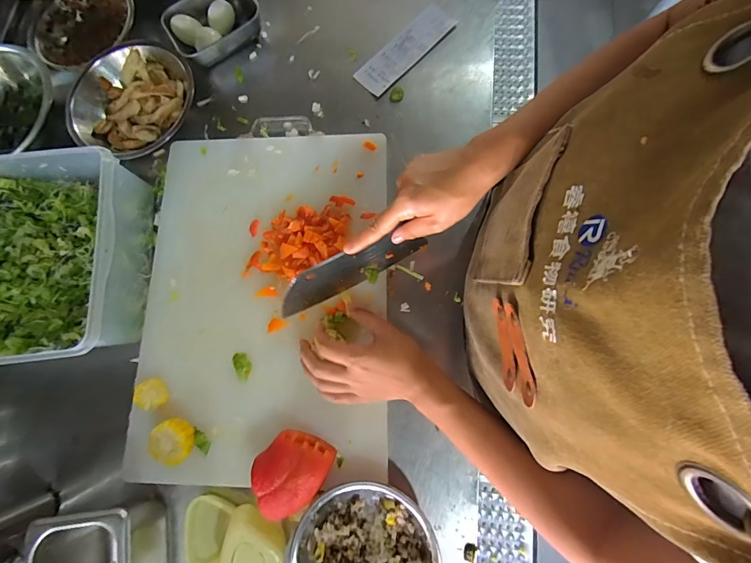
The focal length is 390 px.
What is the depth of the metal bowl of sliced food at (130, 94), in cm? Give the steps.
Opposite edges: (67, 101), (192, 101)
True size: about 18.2 cm
Apparent size = 192 - 67 = 125 px
Depth = focal length * true size / apparent size = 390 * 18.2 / 125 = 56.8 cm
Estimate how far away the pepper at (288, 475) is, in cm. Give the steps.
Opposite edges: (320, 438), (264, 518)
True size: about 10.6 cm
Apparent size = sqrt((320 - 264)^2 + (518 - 438)^2) = 98 px
Depth = focal length * true size / apparent size = 390 * 10.6 / 98 = 42.2 cm
